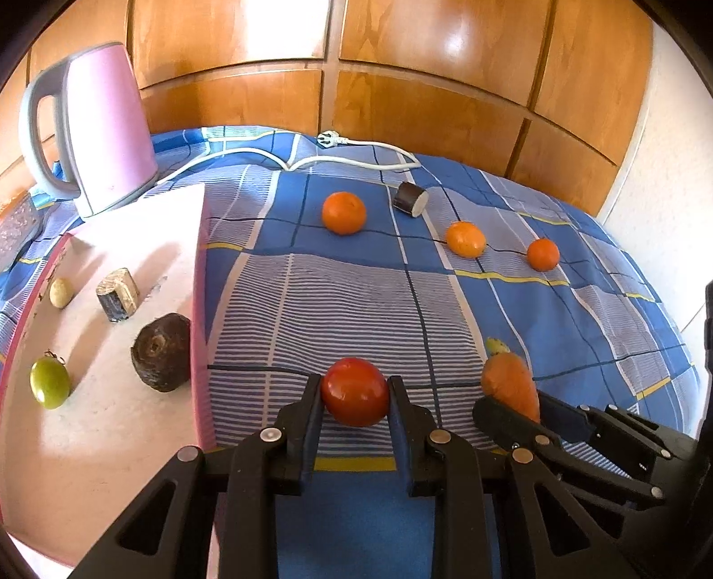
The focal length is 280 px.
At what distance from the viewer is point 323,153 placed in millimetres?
389

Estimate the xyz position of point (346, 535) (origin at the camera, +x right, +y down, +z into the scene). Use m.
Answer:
(-0.004, 0.108, 0.085)

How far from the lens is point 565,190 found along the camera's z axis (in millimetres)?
508

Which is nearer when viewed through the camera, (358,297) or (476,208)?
(358,297)

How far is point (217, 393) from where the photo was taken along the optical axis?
12.5 centimetres

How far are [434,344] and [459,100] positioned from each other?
46.0cm

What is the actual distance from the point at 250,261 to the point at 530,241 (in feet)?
1.07

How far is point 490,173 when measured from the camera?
1.489 ft

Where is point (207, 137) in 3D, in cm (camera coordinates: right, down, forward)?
(-25.5, -26.9, 37.5)

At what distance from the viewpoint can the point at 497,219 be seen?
1.077 feet

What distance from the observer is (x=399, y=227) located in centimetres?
27.2

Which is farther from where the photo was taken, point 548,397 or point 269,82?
point 269,82

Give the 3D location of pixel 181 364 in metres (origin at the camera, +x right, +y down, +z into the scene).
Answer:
(-0.087, 0.036, 0.113)

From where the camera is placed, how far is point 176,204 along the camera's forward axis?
0.22 meters

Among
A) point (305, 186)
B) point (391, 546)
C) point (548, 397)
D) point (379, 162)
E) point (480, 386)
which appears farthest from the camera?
point (379, 162)

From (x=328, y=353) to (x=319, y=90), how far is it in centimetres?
43.5

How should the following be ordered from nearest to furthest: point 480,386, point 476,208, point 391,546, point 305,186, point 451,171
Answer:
point 391,546 → point 480,386 → point 305,186 → point 476,208 → point 451,171

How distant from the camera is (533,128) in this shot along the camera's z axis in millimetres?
411

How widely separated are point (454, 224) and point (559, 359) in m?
0.16

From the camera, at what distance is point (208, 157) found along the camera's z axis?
1.113 ft

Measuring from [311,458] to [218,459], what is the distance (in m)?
0.03

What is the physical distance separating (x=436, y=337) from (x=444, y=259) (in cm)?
9.5

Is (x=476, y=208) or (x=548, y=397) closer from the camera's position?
(x=548, y=397)
